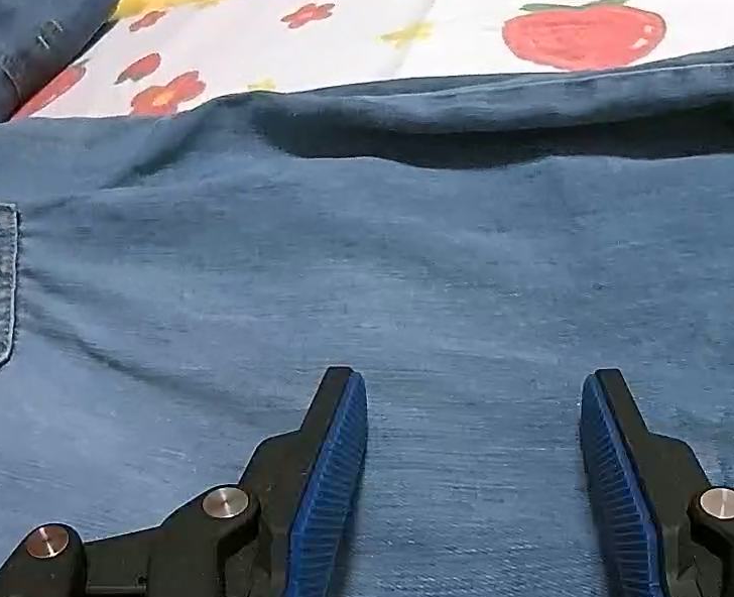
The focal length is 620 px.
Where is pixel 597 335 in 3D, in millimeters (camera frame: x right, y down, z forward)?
(54, 9, 143)

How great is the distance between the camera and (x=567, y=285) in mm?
156

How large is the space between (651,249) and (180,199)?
14.8 centimetres

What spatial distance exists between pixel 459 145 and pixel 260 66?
154 mm

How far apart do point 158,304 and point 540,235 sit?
0.111m

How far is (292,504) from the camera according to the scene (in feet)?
0.285

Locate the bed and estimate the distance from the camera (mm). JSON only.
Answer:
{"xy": [478, 13], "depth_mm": 287}

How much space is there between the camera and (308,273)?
6.90 inches

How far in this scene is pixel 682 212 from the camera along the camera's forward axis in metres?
0.161

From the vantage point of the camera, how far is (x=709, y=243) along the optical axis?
152 millimetres

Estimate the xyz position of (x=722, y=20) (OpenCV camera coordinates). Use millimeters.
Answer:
(159, -126, 235)

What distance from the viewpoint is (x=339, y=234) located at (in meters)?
0.182

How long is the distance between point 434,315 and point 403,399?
2.6cm

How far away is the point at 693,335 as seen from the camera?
137 millimetres

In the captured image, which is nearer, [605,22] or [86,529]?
[86,529]

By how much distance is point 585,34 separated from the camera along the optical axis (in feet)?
0.818

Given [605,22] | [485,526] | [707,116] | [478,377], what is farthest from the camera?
[605,22]

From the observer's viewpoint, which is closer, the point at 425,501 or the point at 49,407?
the point at 425,501
